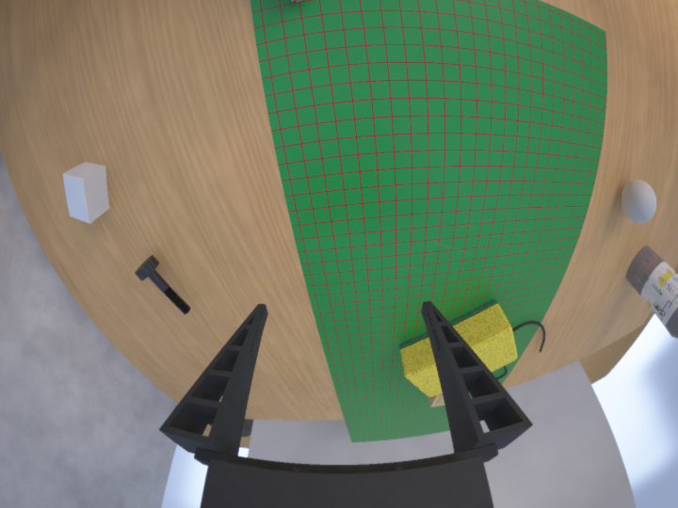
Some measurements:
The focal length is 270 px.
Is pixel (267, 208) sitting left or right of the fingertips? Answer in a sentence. To grasp pixel (267, 208), the jaws have to slide left.
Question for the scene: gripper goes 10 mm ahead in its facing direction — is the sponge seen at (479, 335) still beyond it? yes
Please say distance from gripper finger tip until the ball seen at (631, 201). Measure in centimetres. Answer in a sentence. The gap between the jaw tips and the ball seen at (631, 201) is about 28.0 cm.
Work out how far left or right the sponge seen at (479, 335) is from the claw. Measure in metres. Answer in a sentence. The side-to-side move that centers the gripper on the sponge seen at (479, 335) is 0.123 m to the right.
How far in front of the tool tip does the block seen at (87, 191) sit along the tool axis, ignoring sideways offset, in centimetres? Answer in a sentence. Only counting the approach direction, the block seen at (87, 191) is forward of the fingertip plane by 2.0 cm.
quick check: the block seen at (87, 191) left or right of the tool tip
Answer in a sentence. With respect to the fingers, the block seen at (87, 191) is located on the left.
